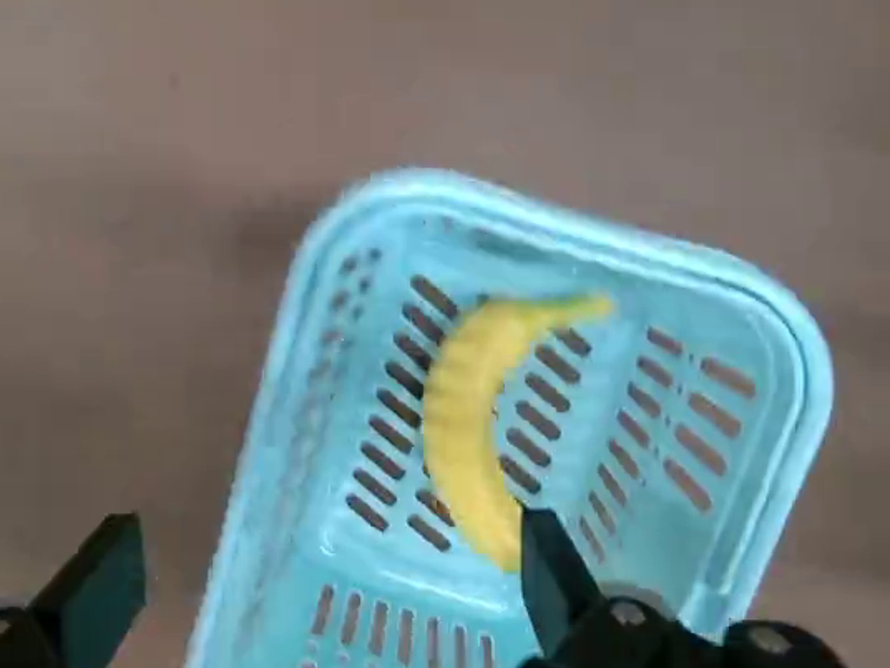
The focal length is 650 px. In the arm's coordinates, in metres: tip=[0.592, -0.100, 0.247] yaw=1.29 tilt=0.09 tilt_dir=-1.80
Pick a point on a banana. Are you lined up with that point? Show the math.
Banana: pixel (490, 341)
Going straight down, the gripper lands at: (395, 335)
Offset right in the picture ≈ 0.054 m
Offset up in the picture ≈ 0.002 m
Picture right, in the arm's axes = (cos(yaw), sin(yaw)) = (cos(1.29), sin(1.29)) = (0.277, 0.961)
Picture up, in the arm's axes = (-sin(yaw), cos(yaw)) = (-0.961, 0.277)
Move = offset right · picture right + offset up · picture up = 0.054 · (0.277, 0.961) + 0.002 · (-0.961, 0.277) = (0.013, 0.052) m
Target = tip + move = (0.592, -0.100) + (0.013, 0.052) = (0.605, -0.048) m
Length of the move = √(0.013² + 0.052²) = 0.054 m
Lined up (within 0.02 m)? 0.054 ≥ 0.02, so no
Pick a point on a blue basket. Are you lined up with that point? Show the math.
Blue basket: pixel (663, 424)
Going straight down, the gripper lands at: (395, 335)
Offset right in the picture ≈ 0.129 m
Offset up in the picture ≈ -0.026 m
Picture right, in the arm's axes = (cos(yaw), sin(yaw)) = (cos(1.29), sin(1.29)) = (0.277, 0.961)
Picture up, in the arm's axes = (-sin(yaw), cos(yaw)) = (-0.961, 0.277)
Move = offset right · picture right + offset up · picture up = 0.129 · (0.277, 0.961) + (-0.026) · (-0.961, 0.277) = (0.061, 0.117) m
Target = tip + move = (0.592, -0.100) + (0.061, 0.117) = (0.653, 0.017) m
Length of the move = √(0.061² + 0.117²) = 0.132 m
Lined up (within 0.02 m)? 0.132 ≥ 0.02, so no
